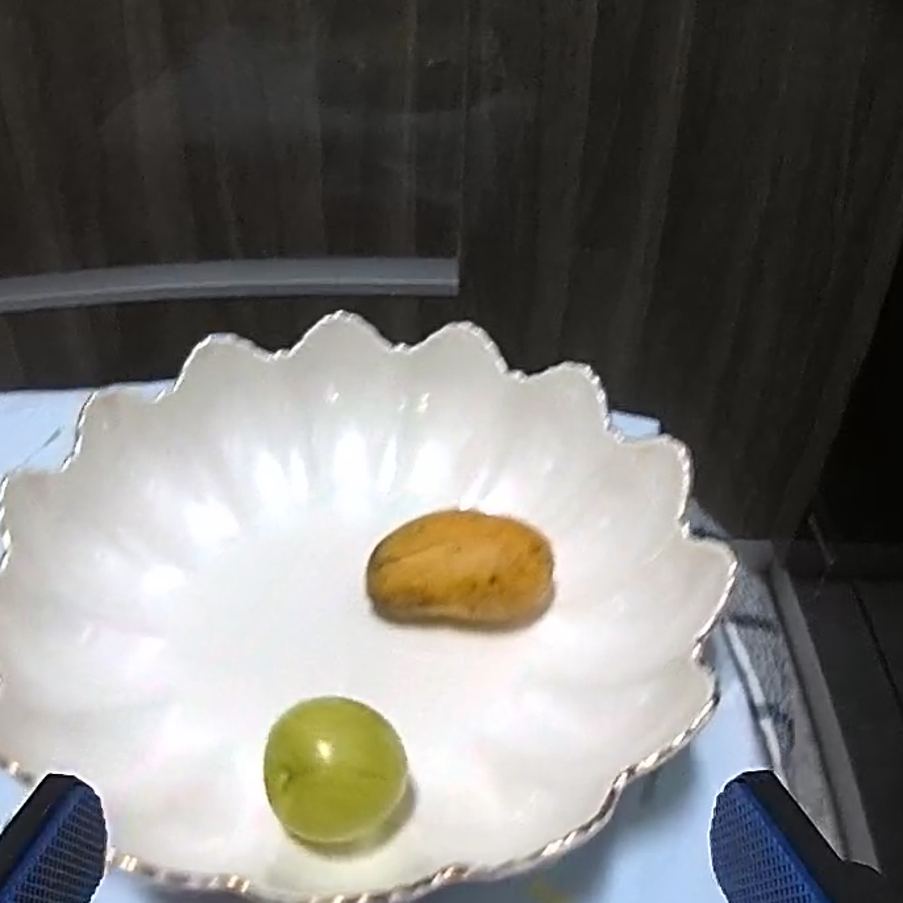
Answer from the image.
- From this photo, how wide is the brown oval fruit at (457, 567) (centimetres)? Reply in plain English.
- Close to 4.6 cm.
- How long is the brown oval fruit at (457, 567) physically (centimetres)? Reply in plain English.
- Estimated 7.5 cm.
- Looking at this photo, what's the depth of the brown oval fruit at (457, 567) (centimetres)? Reply in plain English.
- Maybe 32.0 cm.
